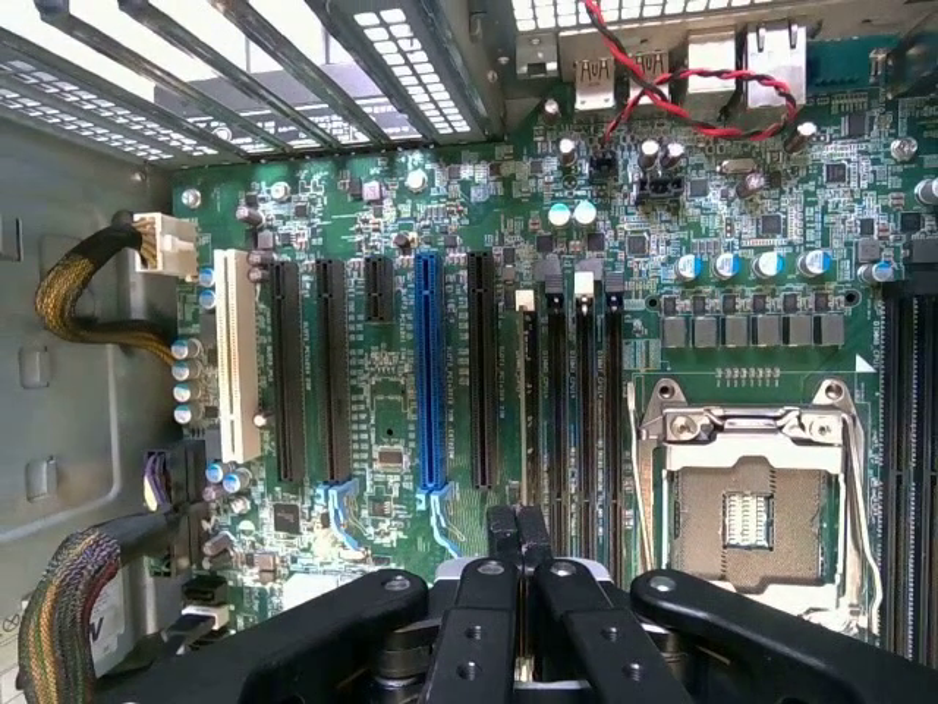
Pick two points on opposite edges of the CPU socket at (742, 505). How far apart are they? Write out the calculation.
True size ≈ 7.2 cm
Edge pixels: (647, 505), (863, 505)
Size in the image = 863 − 647 = 216 px
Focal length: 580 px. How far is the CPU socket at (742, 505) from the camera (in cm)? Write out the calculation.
Depth = focal length × true size ÷ size in the image = 580 × 7.2 ÷ 216 = 19.3 cm
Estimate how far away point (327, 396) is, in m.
0.229
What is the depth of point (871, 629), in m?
0.199
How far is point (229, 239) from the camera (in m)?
0.243
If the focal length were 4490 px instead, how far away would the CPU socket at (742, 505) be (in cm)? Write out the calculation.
Depth = focal length × true size ÷ size in the image = 4490 × 7.2 ÷ 216 = 149.7 cm
